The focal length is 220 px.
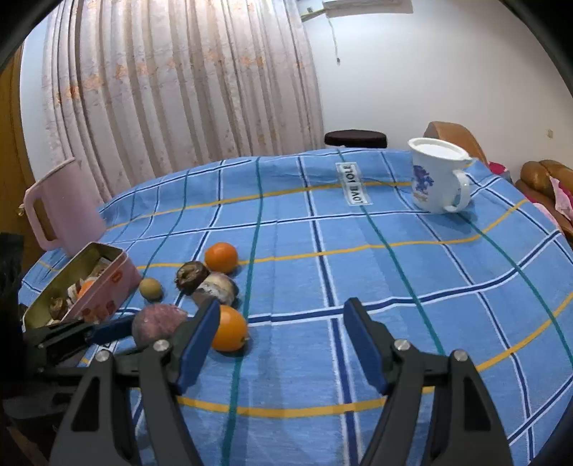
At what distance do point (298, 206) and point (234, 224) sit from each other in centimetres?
9.9

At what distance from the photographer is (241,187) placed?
0.374 metres

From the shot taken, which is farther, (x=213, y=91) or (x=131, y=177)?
(x=213, y=91)

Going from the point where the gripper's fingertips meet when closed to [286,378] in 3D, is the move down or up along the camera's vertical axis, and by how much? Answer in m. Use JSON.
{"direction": "down", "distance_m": 0.054}

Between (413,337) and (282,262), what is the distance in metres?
0.149

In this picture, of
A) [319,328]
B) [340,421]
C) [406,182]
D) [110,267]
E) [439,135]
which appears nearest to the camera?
[340,421]

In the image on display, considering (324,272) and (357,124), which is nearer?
(324,272)

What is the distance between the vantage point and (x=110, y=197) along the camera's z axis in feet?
2.730

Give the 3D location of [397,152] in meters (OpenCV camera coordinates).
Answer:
(0.219, -0.172, 0.340)

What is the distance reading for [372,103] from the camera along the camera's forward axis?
1.844 meters

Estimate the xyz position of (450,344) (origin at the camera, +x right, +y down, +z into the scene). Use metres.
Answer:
(0.128, 0.074, 0.114)

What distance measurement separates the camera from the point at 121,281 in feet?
0.704

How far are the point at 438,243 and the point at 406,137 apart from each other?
2318 mm

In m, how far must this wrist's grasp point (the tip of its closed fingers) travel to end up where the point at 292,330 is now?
0.046

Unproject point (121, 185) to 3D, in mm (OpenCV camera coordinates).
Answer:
(-804, -302, 870)

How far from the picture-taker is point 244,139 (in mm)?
1431

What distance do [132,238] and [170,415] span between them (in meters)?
0.398

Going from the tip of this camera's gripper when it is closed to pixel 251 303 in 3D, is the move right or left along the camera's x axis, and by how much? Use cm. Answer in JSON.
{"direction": "left", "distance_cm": 2.7}

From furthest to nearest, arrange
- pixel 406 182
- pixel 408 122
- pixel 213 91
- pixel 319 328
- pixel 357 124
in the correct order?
pixel 357 124, pixel 408 122, pixel 213 91, pixel 406 182, pixel 319 328

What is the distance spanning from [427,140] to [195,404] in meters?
0.428

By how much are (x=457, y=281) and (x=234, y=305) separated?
8.72 inches

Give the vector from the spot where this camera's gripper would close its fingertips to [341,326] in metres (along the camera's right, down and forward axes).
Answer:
(0.047, 0.026, 0.027)

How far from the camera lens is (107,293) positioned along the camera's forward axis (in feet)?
0.635

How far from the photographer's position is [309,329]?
16.1 centimetres

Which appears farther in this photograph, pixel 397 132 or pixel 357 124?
pixel 357 124

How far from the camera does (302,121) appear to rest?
6.465 feet

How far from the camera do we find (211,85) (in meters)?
1.071
